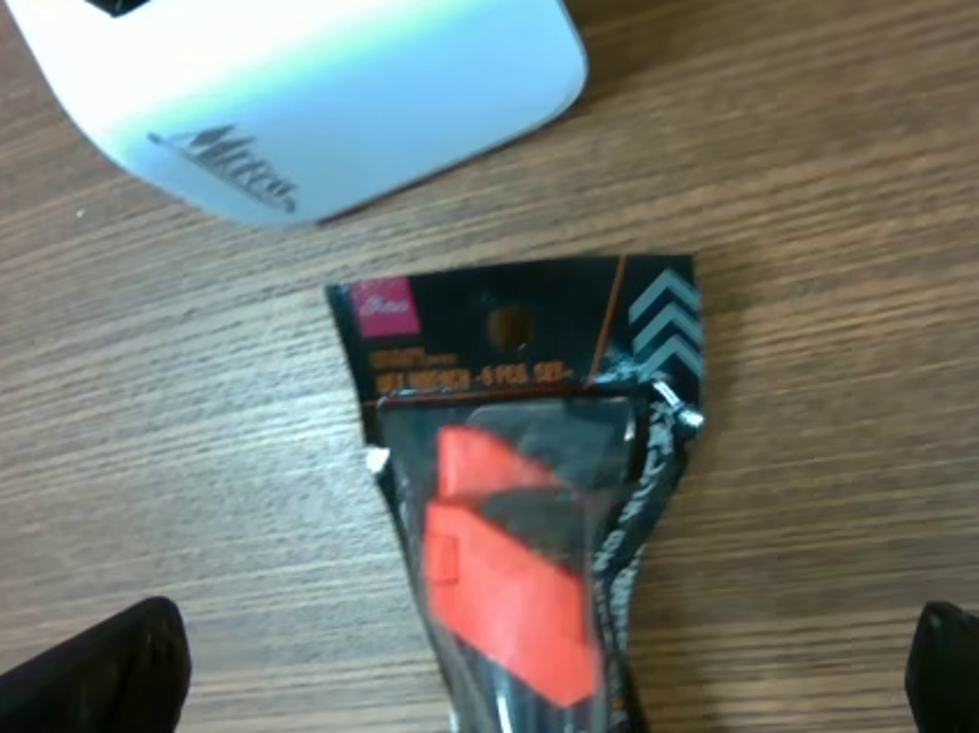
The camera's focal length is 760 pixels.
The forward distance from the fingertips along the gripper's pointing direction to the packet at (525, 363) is 3.0 inches.
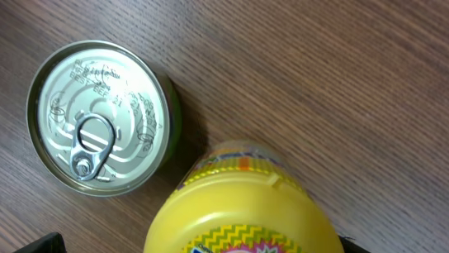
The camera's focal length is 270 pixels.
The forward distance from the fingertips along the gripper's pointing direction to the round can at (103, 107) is 2.1 inches.
